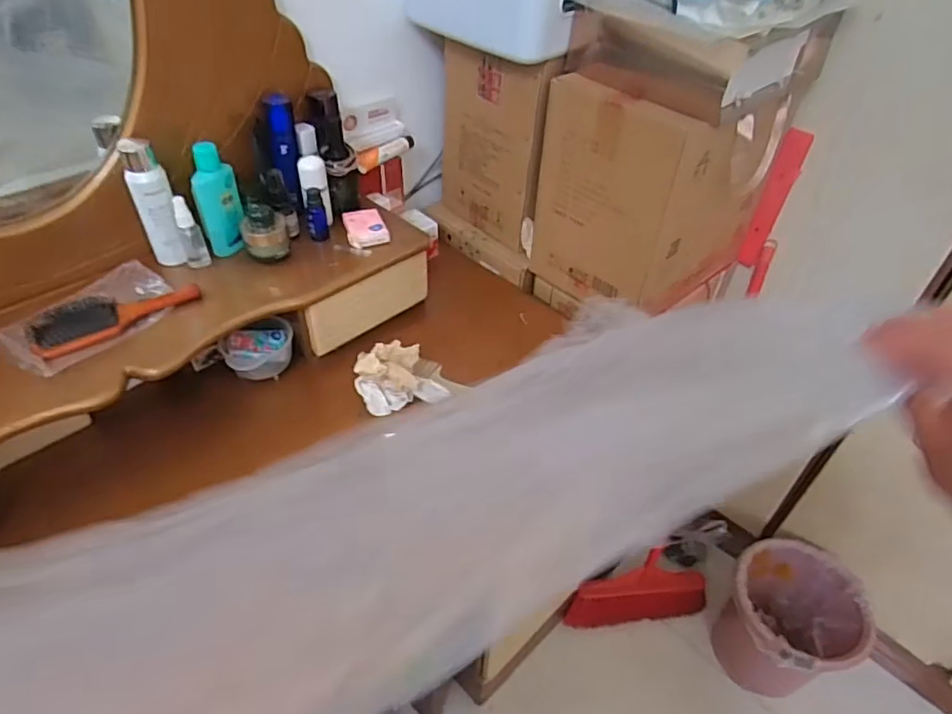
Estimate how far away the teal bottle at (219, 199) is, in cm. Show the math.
Endpoints: (201, 140), (232, 256)
Actual size ≈ 16.4 cm
Size in pixels = √((232 − 201)² + (256 − 140)²) = 120 px
Focal length ≈ 590 px
Depth = focal length × actual size ÷ size in pixels = 590 × 16.4 ÷ 120 = 80.6 cm
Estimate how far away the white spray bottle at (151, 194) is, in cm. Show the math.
Endpoints: (129, 138), (180, 265)
Actual size ≈ 18.2 cm
Size in pixels = √((180 − 129)² + (265 − 138)²) = 137 px
Depth = focal length × actual size ÷ size in pixels = 590 × 18.2 ÷ 137 = 78.4 cm
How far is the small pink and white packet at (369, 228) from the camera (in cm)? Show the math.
Endpoints: (346, 234), (385, 223)
Actual size ≈ 6.2 cm
Size in pixels = √((385 − 346)² + (234 − 223)²) = 41 px
Depth = focal length × actual size ÷ size in pixels = 590 × 6.2 ÷ 41 = 89.2 cm
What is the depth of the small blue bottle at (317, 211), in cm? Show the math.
Endpoints: (309, 188), (322, 241)
Actual size ≈ 8.2 cm
Size in pixels = √((322 − 309)² + (241 − 188)²) = 55 px
Depth = focal length × actual size ÷ size in pixels = 590 × 8.2 ÷ 55 = 88.0 cm
